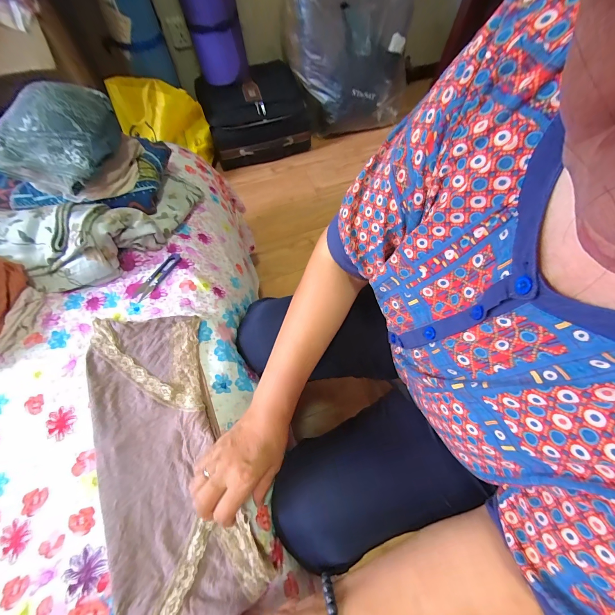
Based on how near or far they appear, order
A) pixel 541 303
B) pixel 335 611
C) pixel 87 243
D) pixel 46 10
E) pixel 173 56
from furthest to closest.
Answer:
pixel 173 56, pixel 46 10, pixel 87 243, pixel 335 611, pixel 541 303

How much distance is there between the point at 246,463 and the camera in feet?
1.021

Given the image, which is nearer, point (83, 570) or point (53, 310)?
point (83, 570)

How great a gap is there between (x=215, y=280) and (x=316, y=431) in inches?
21.79

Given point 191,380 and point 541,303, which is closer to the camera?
point 541,303

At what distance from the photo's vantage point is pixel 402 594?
10.03 inches

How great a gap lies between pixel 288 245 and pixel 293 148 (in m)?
0.529

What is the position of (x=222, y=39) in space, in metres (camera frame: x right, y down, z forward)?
(-0.330, -1.036, 1.083)

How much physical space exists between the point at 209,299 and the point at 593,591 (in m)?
0.510

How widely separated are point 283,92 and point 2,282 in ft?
4.062

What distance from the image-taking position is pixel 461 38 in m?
1.034

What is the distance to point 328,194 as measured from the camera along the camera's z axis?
4.038 ft

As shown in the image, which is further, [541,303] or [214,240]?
[214,240]

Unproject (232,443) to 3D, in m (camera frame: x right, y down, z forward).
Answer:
(-0.090, 0.162, 0.334)

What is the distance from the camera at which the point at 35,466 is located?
1.148 ft

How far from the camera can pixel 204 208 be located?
592mm

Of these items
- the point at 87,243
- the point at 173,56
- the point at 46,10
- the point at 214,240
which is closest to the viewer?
the point at 87,243

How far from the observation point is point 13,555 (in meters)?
0.315

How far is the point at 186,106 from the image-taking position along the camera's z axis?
1.059 metres

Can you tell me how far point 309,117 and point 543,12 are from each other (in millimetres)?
1298

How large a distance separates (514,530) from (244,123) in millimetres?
1369

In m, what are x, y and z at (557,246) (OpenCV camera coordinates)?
(0.164, -0.040, 0.184)

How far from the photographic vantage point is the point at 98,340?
1.357 feet
